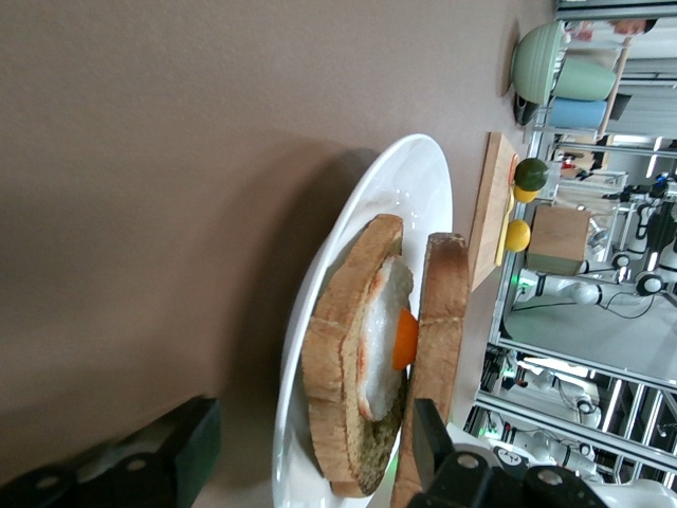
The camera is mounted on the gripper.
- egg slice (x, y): (365,349)
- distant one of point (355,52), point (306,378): Point (355,52)
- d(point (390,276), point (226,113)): 11.4 cm
